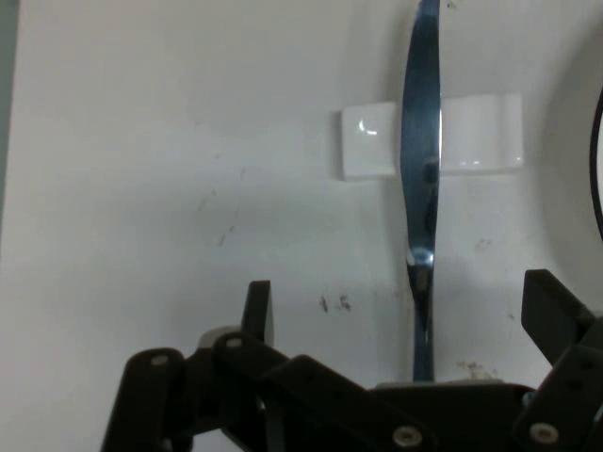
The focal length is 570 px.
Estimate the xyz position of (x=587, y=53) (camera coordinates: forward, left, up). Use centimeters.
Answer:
(24.0, -11.9, 7.2)

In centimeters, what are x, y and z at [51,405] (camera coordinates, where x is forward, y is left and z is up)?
(28.7, 12.5, -9.0)

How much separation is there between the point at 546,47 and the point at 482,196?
0.068 m

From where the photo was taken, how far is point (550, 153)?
24.0 cm

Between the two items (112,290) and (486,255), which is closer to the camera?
(486,255)

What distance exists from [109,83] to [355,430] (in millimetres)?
243

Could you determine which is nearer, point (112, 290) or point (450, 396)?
point (450, 396)

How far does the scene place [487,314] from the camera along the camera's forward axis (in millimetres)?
242

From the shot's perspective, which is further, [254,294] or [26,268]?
[26,268]

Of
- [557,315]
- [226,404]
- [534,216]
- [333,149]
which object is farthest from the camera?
[333,149]

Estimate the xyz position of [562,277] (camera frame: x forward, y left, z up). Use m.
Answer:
(0.237, -0.107, -0.022)

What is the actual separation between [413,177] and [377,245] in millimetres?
37

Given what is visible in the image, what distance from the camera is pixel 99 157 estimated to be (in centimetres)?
28.7

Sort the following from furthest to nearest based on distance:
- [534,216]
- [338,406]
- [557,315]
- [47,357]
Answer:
1. [47,357]
2. [534,216]
3. [557,315]
4. [338,406]

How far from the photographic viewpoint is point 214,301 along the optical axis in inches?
10.66

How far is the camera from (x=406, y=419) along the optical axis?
3.73 inches

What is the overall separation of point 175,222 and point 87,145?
0.062m

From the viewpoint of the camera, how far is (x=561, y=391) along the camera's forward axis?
103 mm

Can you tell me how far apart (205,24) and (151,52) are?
0.101 feet

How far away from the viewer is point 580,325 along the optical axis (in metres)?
0.144

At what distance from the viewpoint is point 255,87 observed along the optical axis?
27.1 centimetres

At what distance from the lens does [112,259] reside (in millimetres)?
283

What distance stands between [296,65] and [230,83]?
3.3cm
